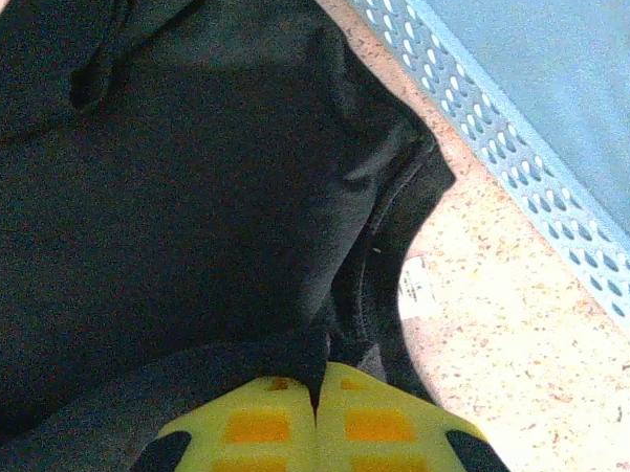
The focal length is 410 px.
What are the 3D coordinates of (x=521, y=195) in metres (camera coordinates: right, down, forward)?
(0.097, -0.019, 0.192)

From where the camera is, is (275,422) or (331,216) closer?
(275,422)

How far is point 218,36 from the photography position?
0.758ft

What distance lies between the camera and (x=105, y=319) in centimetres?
23.2

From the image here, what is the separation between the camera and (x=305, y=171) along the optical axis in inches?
8.64

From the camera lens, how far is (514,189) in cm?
19.7

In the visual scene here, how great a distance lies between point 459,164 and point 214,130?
13.5 cm

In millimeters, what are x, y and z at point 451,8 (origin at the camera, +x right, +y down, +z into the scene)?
(72, -120, 215)

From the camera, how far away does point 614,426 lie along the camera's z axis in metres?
0.206

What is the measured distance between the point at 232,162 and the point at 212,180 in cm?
1.5

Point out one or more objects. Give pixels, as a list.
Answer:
- tray [477, 96]

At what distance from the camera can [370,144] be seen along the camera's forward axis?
210 mm

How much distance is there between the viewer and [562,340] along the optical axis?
0.688ft

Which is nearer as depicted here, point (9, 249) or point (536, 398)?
point (536, 398)

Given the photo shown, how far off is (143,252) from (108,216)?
0.031m

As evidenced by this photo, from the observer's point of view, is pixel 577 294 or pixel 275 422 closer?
pixel 275 422

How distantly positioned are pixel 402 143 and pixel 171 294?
0.150 metres

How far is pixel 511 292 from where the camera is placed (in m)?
0.213
